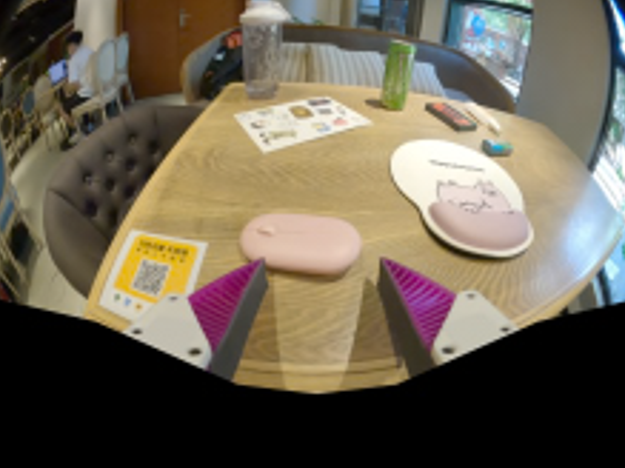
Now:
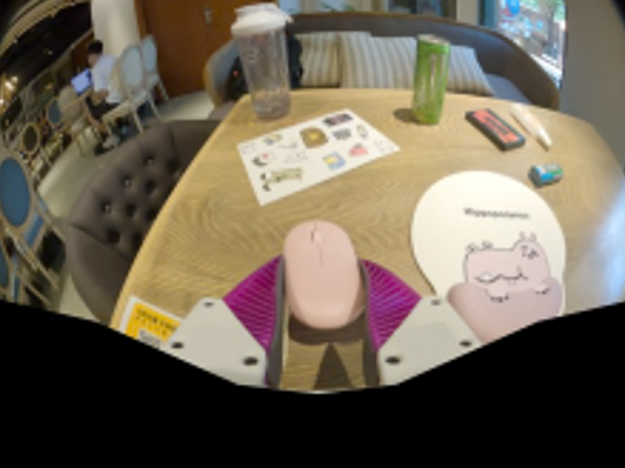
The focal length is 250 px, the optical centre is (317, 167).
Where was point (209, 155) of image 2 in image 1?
[207, 121]
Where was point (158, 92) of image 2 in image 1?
[124, 93]
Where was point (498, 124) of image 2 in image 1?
[453, 113]
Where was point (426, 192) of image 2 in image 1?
[398, 149]
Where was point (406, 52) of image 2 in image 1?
[370, 63]
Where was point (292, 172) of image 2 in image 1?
[287, 133]
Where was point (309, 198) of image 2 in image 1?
[304, 149]
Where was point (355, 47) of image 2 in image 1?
[324, 56]
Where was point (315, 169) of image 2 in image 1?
[306, 131]
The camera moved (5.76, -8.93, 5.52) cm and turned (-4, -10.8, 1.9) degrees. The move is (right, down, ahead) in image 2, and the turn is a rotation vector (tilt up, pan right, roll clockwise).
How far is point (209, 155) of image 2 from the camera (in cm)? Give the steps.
Match in image 1: (207, 121)
Lens distortion: too large to triangulate
Estimated depth ≈ 39.5 cm
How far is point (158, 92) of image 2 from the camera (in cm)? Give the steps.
Match in image 1: (124, 93)
Lens distortion: too large to triangulate
Estimated depth ≈ 282.4 cm
